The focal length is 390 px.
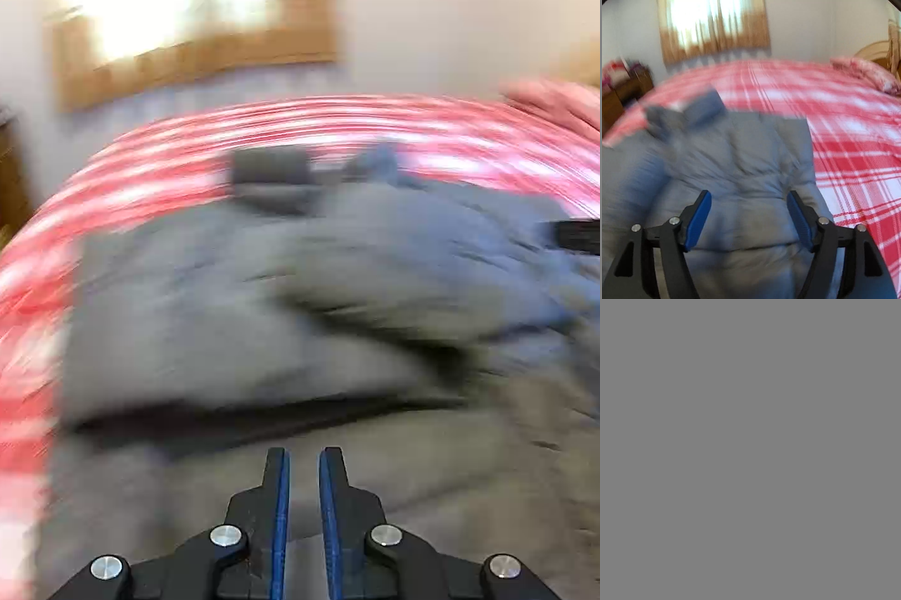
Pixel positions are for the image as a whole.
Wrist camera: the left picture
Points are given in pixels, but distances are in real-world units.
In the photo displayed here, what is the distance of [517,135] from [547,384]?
0.86 metres

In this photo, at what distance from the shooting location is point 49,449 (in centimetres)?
18.9

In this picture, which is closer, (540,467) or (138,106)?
(540,467)

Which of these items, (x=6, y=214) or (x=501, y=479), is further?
(x=6, y=214)

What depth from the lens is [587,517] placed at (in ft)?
0.41

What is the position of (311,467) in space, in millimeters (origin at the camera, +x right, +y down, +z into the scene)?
(5, 74, 163)

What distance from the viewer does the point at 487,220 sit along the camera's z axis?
14.07 inches

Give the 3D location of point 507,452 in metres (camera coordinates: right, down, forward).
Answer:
(0.103, 0.072, 0.162)

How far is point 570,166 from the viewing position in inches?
24.39

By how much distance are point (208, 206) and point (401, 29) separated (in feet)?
6.88

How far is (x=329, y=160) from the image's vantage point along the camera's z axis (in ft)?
1.94

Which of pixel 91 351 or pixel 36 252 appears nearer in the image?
pixel 91 351

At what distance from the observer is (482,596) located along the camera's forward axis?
54mm

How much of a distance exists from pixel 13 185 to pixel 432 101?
6.595 ft

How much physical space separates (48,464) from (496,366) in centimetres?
27.5

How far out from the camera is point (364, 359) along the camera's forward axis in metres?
0.21

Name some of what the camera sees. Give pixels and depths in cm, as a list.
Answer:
- grey puffer jacket [296,313]: 22.8 cm

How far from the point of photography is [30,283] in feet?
1.22
